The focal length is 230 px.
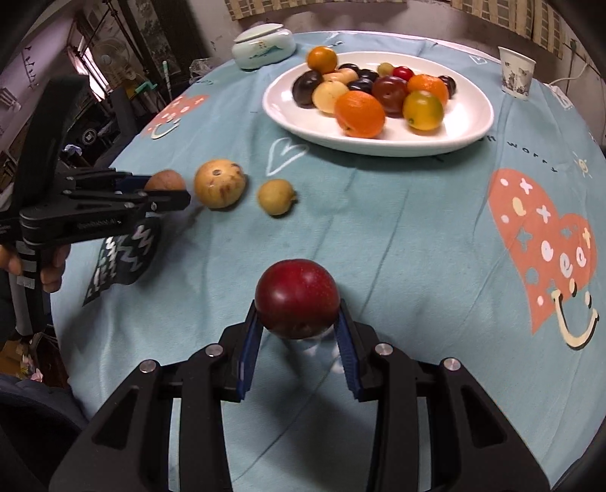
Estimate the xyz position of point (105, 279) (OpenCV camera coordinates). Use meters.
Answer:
(-0.221, 0.036, 0.194)

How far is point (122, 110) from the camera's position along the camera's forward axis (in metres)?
1.249

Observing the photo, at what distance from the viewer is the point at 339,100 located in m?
0.165

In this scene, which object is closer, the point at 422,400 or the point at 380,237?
the point at 422,400

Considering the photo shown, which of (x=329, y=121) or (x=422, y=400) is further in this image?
(x=329, y=121)

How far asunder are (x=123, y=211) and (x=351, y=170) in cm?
16.6

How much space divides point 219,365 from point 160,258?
0.505 ft

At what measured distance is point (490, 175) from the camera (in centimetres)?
14.4

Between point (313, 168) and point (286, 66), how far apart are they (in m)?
0.304

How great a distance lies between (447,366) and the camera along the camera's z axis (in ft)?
0.202

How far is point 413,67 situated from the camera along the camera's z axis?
0.223 meters

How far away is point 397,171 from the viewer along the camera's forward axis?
0.167 metres

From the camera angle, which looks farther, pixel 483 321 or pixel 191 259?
pixel 191 259

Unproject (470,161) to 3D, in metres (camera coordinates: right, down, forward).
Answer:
(0.151, -0.076, 0.155)

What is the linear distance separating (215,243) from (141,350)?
11.4 cm

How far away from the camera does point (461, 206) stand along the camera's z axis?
14.1 centimetres

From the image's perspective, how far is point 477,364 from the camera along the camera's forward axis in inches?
3.77
